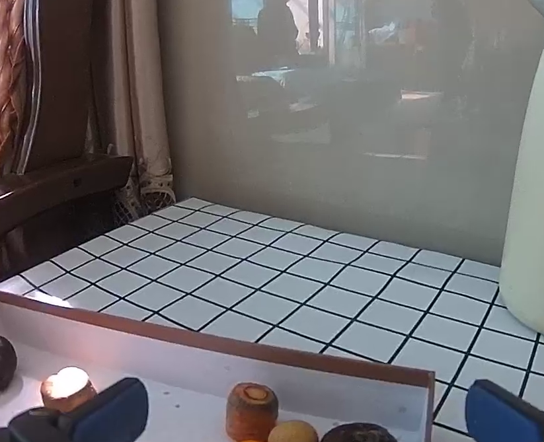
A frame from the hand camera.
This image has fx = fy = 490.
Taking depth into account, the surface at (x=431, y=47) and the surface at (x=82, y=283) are 16.1 inches apart.
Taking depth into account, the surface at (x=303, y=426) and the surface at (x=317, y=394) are 1.2 inches apart.
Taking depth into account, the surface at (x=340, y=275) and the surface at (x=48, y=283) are 11.1 inches apart.
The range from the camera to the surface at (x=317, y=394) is 10.3 inches.
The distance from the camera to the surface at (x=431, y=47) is 17.8 inches.
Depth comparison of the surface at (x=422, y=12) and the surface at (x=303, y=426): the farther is the surface at (x=422, y=12).
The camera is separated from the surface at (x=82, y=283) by 17.6 inches.
